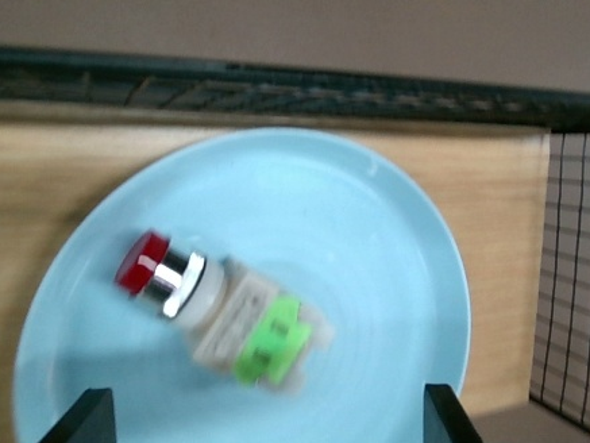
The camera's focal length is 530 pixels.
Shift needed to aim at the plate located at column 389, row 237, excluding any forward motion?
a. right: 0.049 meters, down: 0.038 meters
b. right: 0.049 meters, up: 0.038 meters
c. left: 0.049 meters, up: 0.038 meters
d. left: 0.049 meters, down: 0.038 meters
b
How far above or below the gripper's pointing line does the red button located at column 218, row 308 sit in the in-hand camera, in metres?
Up: 0.018 meters.
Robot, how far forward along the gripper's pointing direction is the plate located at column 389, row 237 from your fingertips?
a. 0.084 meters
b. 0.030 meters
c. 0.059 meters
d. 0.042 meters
a
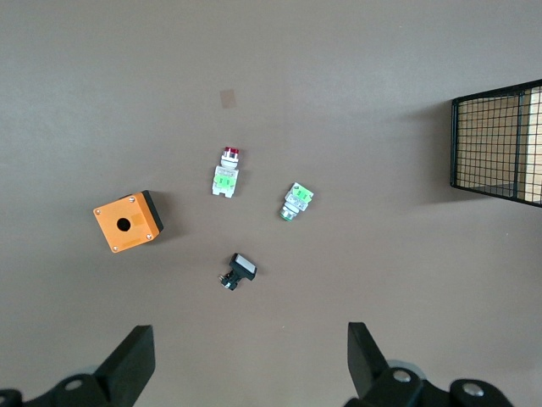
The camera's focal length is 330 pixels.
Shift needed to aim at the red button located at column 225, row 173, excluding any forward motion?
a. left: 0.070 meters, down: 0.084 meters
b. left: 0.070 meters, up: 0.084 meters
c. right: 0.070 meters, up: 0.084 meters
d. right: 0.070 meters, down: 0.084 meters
b
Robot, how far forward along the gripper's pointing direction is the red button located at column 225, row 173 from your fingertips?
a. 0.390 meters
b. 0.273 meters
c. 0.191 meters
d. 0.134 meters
a
